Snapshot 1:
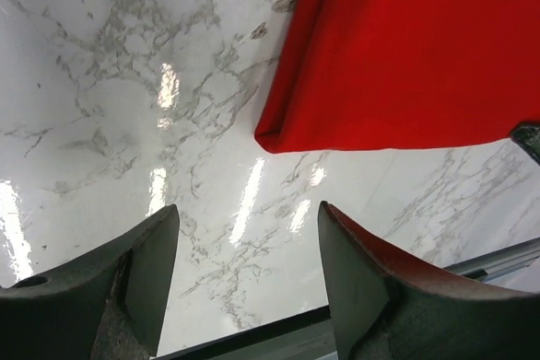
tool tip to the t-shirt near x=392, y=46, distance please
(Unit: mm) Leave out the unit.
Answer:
107
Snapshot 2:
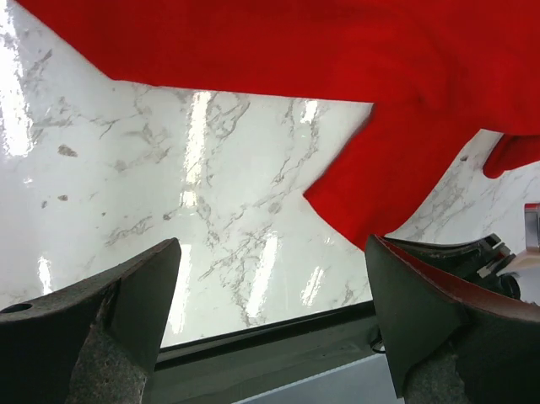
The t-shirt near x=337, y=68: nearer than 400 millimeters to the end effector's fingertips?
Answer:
yes
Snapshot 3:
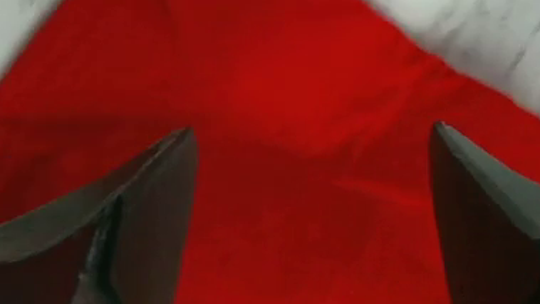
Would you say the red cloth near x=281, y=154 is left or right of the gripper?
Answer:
left
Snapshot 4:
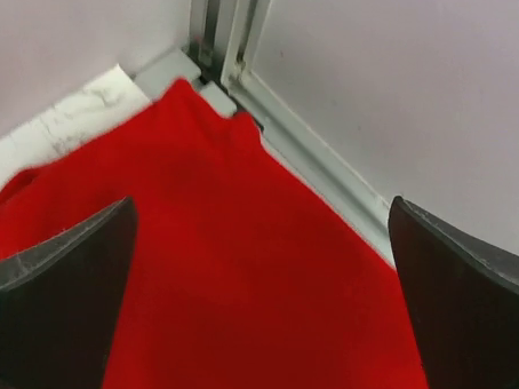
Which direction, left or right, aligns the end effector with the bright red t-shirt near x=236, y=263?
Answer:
left
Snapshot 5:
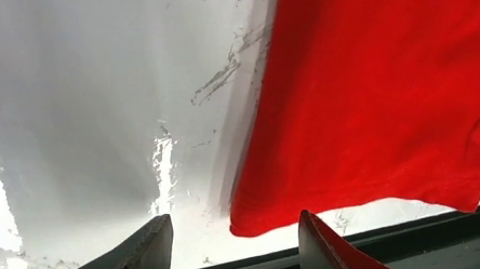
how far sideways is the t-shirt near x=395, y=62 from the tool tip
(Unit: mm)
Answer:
56 to the right
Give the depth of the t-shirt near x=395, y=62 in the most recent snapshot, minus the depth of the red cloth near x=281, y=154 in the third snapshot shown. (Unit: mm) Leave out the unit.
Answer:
-137
